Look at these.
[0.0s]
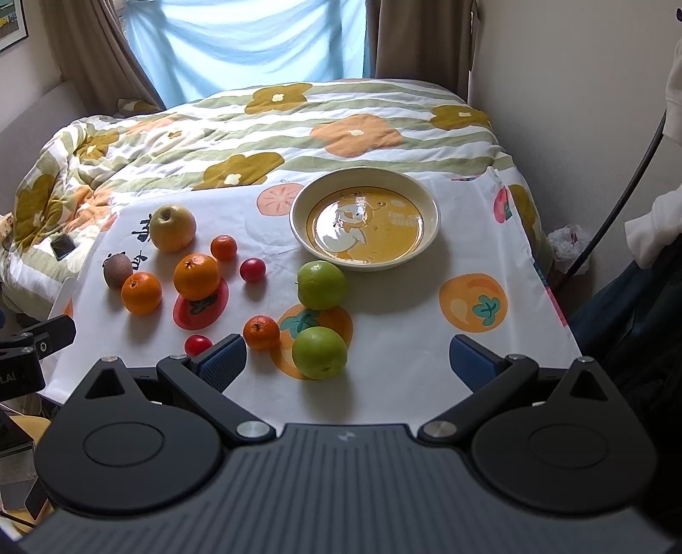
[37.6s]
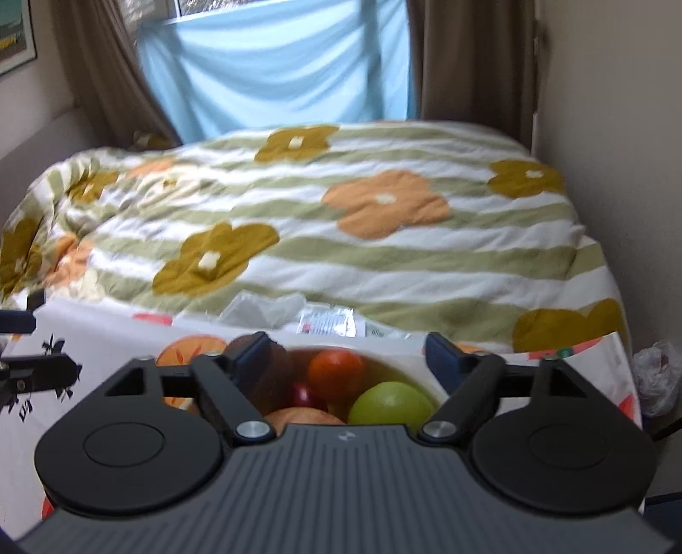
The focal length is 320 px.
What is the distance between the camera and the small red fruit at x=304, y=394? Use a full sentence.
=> From the viewpoint of this photo, the small red fruit at x=304, y=394 is 19.0 centimetres away.
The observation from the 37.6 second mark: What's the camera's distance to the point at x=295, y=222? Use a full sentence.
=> The distance from the camera to the point at x=295, y=222 is 68.9 centimetres.
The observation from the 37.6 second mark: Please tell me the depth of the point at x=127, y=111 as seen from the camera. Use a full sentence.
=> The range from the camera to the point at x=127, y=111 is 127.4 centimetres.
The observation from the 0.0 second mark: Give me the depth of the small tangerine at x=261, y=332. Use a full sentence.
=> Looking through the camera, the small tangerine at x=261, y=332 is about 31.7 centimetres away.
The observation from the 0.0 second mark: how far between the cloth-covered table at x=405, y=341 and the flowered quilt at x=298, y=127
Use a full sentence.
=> distance from the cloth-covered table at x=405, y=341 to the flowered quilt at x=298, y=127 is roughly 89.8 centimetres
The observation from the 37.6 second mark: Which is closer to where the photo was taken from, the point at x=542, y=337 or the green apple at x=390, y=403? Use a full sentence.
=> Checking the point at x=542, y=337 against the green apple at x=390, y=403, the one with less depth is the green apple at x=390, y=403.
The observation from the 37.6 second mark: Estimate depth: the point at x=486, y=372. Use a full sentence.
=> The range from the camera to the point at x=486, y=372 is 8.1 centimetres.
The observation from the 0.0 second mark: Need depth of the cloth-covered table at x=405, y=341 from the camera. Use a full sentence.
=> The cloth-covered table at x=405, y=341 appears at a camera distance of 33.6 centimetres.
